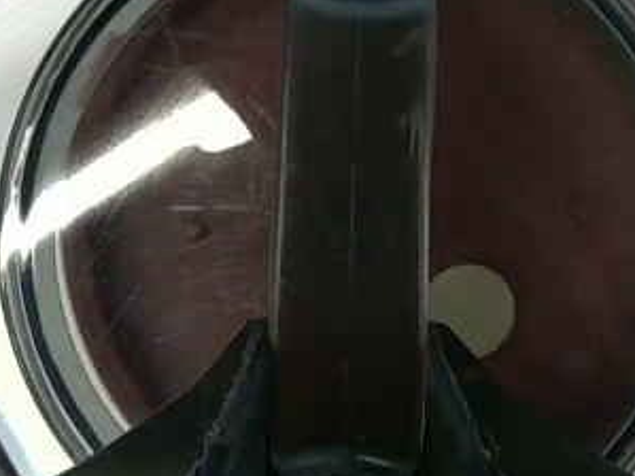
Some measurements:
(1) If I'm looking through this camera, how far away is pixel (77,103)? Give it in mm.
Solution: 166 mm.
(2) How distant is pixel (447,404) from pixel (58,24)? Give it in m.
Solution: 0.310 m.
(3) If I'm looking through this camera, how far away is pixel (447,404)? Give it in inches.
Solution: 4.0 in.
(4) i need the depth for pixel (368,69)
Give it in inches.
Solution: 4.8 in.
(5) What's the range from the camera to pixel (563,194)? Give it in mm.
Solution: 163 mm.
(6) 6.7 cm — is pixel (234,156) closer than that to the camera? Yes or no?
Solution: No.
